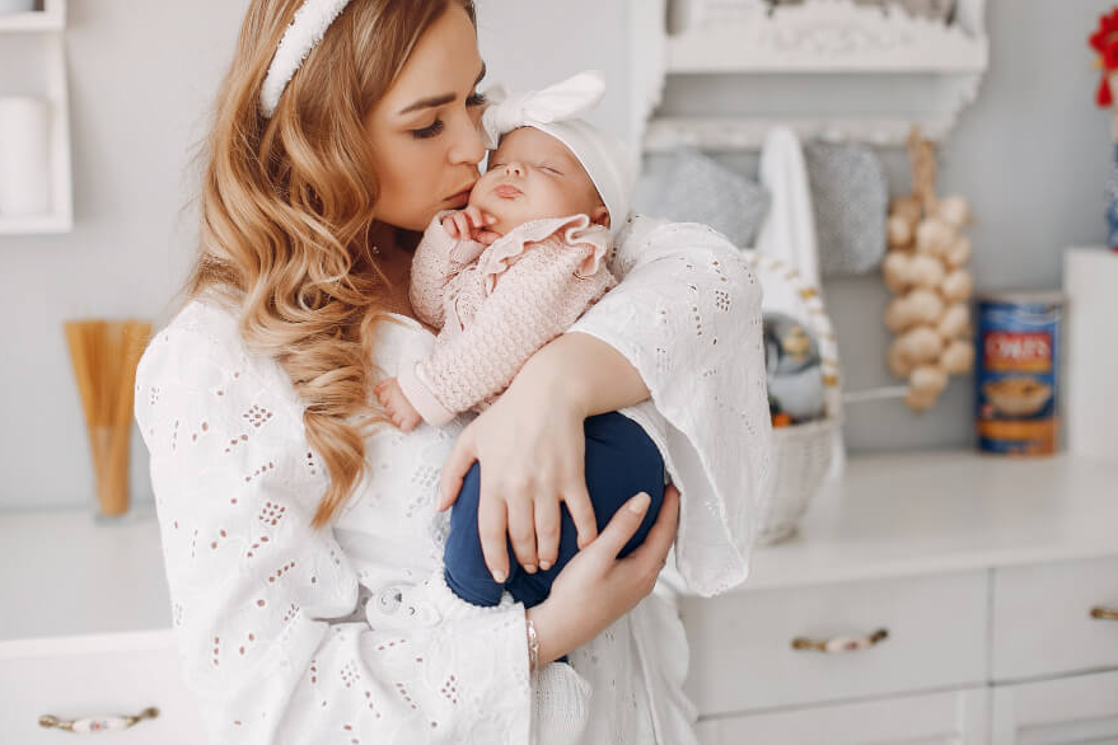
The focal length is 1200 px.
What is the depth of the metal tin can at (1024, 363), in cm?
219.7
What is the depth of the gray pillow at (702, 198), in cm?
198.5
